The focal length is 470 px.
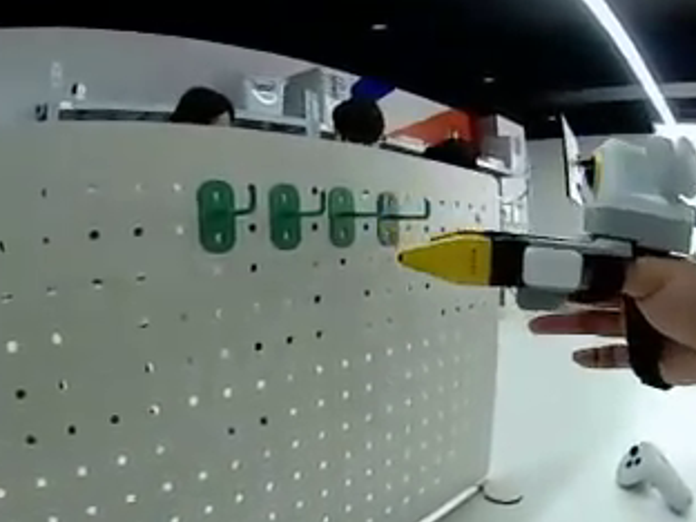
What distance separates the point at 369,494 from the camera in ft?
1.241

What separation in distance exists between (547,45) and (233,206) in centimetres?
429.4

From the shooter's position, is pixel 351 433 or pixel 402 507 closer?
pixel 351 433

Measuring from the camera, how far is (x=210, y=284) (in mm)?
278

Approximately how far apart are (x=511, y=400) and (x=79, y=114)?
2.206 meters

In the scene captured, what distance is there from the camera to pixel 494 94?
4.638 metres

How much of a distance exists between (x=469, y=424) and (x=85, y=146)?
1.496ft

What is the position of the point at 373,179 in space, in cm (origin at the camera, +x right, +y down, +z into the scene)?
(2.1, -6.6, 37.6)

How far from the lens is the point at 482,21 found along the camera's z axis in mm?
3312

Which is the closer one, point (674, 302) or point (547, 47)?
point (674, 302)

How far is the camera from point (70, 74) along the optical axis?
230.6 cm

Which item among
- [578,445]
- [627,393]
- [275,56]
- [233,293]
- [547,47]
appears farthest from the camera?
[547,47]

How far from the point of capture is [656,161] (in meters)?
0.233

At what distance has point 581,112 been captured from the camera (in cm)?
493.6

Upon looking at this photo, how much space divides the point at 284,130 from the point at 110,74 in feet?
3.824

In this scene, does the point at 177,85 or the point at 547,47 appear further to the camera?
the point at 547,47

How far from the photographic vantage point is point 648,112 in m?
4.533

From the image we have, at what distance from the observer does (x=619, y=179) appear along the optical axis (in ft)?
0.809

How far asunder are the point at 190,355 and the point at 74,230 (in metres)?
0.102

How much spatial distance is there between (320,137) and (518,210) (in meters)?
2.594

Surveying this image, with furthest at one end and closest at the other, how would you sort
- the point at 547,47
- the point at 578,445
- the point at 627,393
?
the point at 547,47 → the point at 627,393 → the point at 578,445

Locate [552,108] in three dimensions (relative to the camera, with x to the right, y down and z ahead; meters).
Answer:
(2.328, -1.856, 4.928)

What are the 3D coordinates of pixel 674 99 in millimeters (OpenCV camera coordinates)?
(3658, -2042, 4212)
